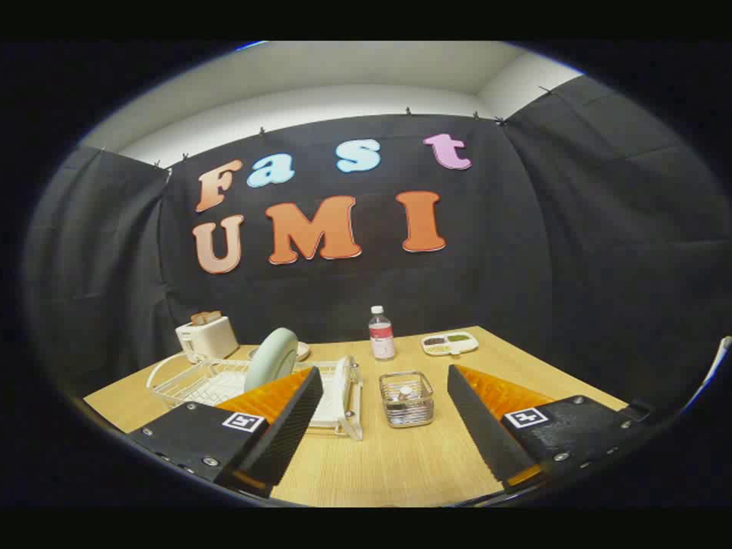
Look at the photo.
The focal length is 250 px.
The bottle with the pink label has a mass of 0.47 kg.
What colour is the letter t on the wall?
The letter t is a pinkish purple.
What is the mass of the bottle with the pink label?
The bottle with the pink label has a mass of 0.47 kg.
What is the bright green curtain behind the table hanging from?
The curtain behind the table is black, not bright green, and it seems to be held up by clips along its top edge.
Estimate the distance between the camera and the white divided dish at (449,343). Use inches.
26.3
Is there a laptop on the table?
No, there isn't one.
